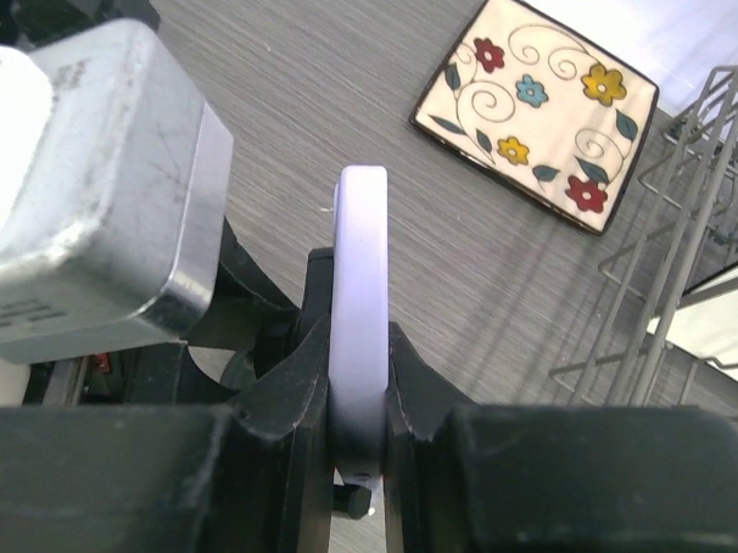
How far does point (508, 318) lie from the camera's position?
41.1 cm

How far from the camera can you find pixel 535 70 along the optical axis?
49.1cm

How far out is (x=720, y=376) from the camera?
43.0 centimetres

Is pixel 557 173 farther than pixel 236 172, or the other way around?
pixel 557 173

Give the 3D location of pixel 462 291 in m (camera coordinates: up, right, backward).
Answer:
(-0.013, 0.080, -0.410)

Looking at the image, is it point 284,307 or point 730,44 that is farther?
point 730,44

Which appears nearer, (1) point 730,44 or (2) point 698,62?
(1) point 730,44

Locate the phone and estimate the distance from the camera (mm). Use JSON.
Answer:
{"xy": [359, 288], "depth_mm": 105}

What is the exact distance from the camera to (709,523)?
0.028m

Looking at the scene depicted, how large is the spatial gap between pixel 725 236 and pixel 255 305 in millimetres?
461

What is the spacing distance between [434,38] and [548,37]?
125 mm

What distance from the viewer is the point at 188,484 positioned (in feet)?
0.115

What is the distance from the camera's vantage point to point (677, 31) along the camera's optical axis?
49.9 cm

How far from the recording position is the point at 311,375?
0.096 meters

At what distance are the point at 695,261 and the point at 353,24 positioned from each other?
404mm

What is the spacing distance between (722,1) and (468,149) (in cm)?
29.2

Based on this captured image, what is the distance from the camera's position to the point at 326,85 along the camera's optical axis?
44.9 centimetres

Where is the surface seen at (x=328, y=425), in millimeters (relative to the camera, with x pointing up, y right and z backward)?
(-31, -9, -100)
